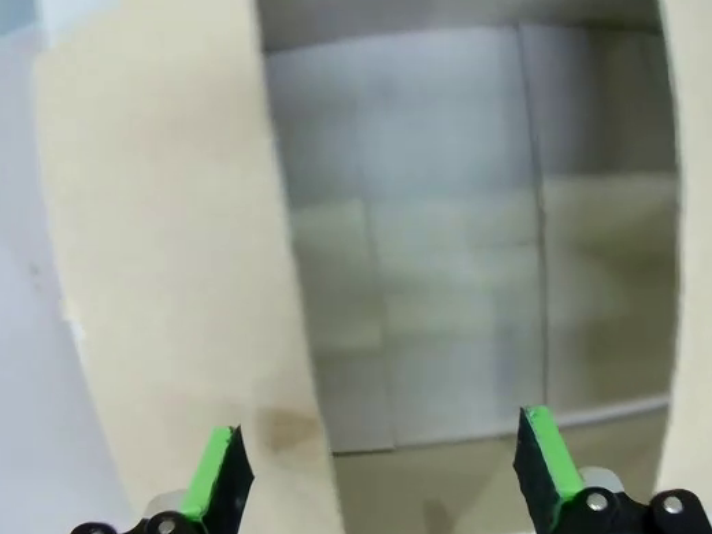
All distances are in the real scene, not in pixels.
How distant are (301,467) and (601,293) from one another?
220 millimetres

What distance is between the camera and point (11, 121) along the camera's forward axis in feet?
0.911

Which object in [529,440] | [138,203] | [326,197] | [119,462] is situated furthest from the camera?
[326,197]

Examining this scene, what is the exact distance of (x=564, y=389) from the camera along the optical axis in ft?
0.973

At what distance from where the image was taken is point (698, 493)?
165mm

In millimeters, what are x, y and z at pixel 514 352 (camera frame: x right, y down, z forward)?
(98, 52, 294)

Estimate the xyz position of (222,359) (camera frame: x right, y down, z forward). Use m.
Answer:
(-0.044, 0.030, 0.157)

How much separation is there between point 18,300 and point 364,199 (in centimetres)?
26.0

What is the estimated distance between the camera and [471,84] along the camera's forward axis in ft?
0.867

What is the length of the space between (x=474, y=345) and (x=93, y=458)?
0.294 m

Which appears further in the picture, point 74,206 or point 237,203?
point 74,206

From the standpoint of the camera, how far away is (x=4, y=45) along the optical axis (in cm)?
26.7

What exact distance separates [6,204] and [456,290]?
0.313 m

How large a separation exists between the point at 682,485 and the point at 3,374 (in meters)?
0.444

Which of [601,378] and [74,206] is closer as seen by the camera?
[74,206]

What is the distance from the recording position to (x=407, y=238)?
0.929 feet

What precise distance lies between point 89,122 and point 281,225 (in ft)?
0.303

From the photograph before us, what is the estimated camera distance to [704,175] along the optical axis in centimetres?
13.5

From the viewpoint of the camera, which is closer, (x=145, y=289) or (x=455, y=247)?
(x=145, y=289)

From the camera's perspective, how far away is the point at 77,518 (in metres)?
0.343

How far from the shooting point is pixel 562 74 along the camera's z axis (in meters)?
0.260

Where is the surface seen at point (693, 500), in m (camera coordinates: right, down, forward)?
(0.073, 0.049, 0.081)

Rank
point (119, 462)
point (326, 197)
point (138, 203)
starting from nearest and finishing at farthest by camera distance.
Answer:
point (138, 203) → point (119, 462) → point (326, 197)
